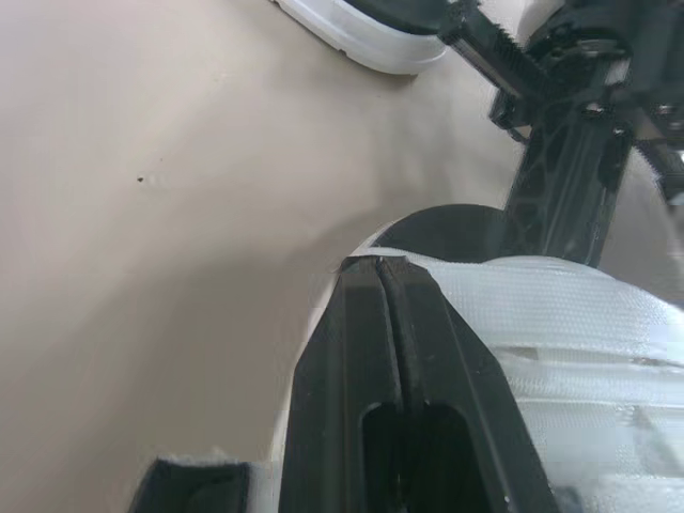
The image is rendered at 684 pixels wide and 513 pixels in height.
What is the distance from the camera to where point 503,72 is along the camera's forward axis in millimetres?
143

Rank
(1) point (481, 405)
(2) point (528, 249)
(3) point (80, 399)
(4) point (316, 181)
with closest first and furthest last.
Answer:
1. (1) point (481, 405)
2. (3) point (80, 399)
3. (2) point (528, 249)
4. (4) point (316, 181)

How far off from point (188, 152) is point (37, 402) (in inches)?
3.66

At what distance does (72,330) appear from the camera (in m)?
0.111

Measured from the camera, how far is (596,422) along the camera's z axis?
79mm

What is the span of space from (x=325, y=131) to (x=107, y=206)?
9.5cm

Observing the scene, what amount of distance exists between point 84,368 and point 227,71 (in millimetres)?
134

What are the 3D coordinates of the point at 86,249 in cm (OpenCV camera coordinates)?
(-7.6, -0.1, 12.3)

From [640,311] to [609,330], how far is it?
0.011m

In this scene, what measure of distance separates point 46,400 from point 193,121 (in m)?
0.108

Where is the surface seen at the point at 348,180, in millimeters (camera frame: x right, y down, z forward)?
(2, -31, 178)

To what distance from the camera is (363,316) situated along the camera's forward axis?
0.223ft

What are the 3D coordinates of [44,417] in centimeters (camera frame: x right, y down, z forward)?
(-7.2, 3.9, 9.9)

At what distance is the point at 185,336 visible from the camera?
0.120 metres

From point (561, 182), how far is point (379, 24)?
11.9 cm

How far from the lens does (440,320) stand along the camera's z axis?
0.227 feet

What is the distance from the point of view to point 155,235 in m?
0.133

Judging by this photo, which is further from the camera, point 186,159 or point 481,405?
point 186,159

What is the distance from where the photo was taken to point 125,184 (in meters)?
0.139

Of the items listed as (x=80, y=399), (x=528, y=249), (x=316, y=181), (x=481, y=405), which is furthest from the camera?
(x=316, y=181)

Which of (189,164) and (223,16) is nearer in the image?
(189,164)

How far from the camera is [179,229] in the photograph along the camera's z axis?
0.137 m
